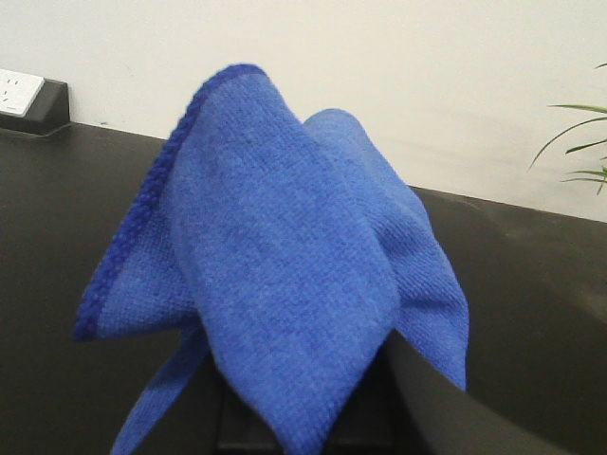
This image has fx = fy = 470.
Give the depth of pixel (597, 76) relative to the camera.
(A) 78.4 centimetres
(B) 53.8 centimetres
(A)
Tell me the distance from the viewpoint to pixel (159, 405).
(A) 18.7 centimetres
(B) 11.3 centimetres
(C) 6.8 centimetres
(B)
Distance of pixel (513, 158) from the lens?
(A) 48.2 centimetres
(B) 85.7 centimetres
(B)
Checking: how far is pixel (493, 15) from my camera right now?
(A) 41.8 centimetres
(B) 23.5 centimetres
(C) 74.4 centimetres
(C)
What distance separates pixel (582, 409) from the camera?
(A) 42.9 centimetres
(B) 13.8 centimetres
(C) 20.1 centimetres
(D) 29.4 centimetres
(A)
Of pixel (426, 154) and pixel (16, 335), which lies nearer to the camera?
(A) pixel (426, 154)
(B) pixel (16, 335)
(B)
Not the pixel distance, the real one: how far is pixel (582, 409) from pixel (16, 335)?
(A) 49.2 centimetres
(B) 81.3 centimetres
(C) 134.3 centimetres
(A)
Roughly how far is pixel (513, 158) from pixel (493, 15) in the actual scene?
(A) 45.8 centimetres
(B) 14.2 centimetres
(C) 25.5 centimetres
(D) 82.3 centimetres
(C)
